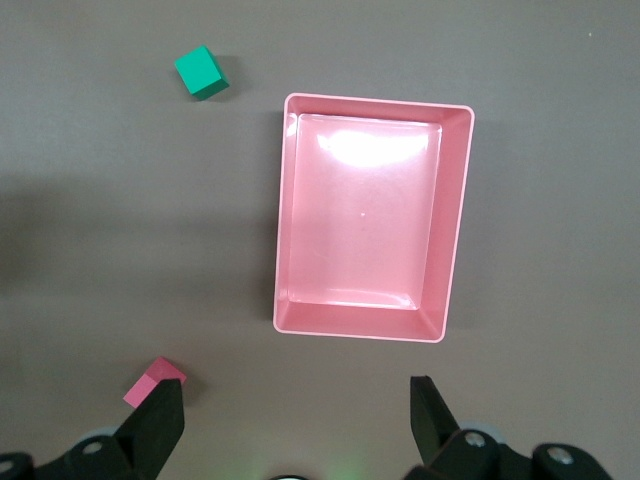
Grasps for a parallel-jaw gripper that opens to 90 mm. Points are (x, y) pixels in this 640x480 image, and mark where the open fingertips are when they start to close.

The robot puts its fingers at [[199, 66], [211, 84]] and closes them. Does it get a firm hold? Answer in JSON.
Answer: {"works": false, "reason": "too_narrow"}

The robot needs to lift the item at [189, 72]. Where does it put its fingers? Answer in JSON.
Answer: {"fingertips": [[183, 87], [227, 63]]}

